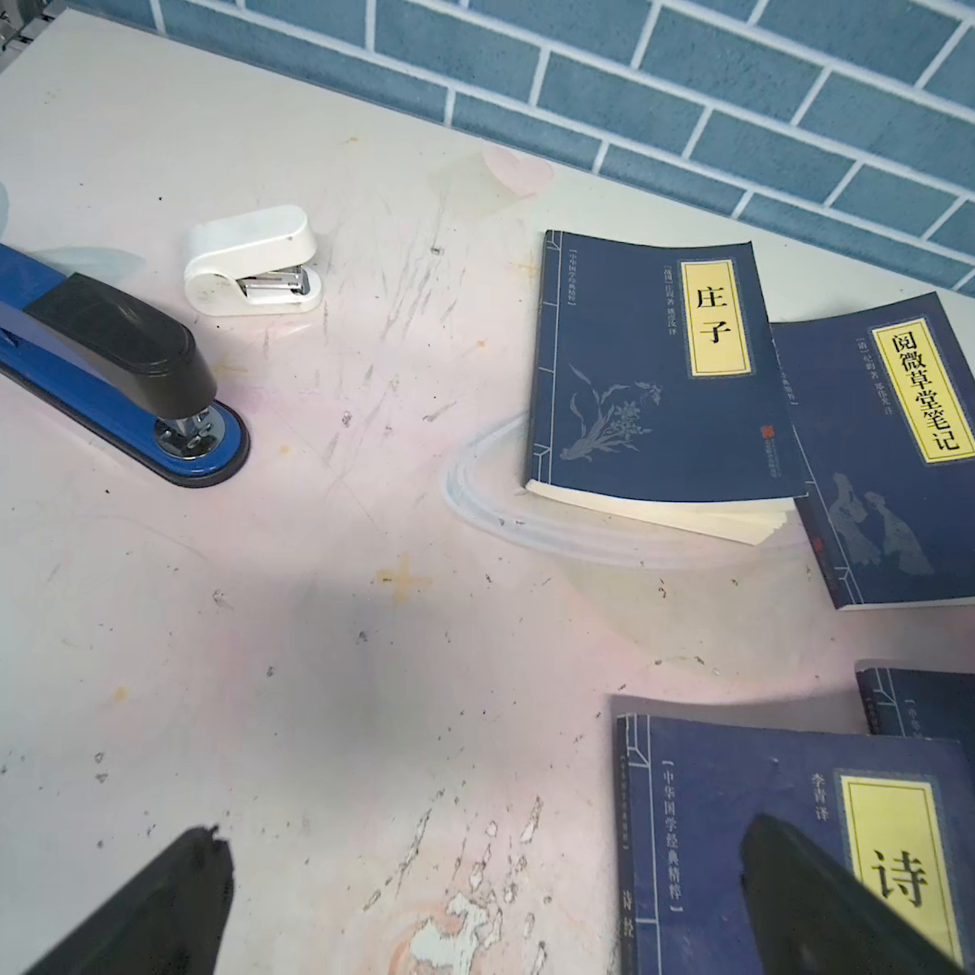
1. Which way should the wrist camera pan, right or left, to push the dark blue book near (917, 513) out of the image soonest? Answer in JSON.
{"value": "left"}
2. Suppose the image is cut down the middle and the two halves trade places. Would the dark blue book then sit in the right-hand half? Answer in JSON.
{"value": "no"}
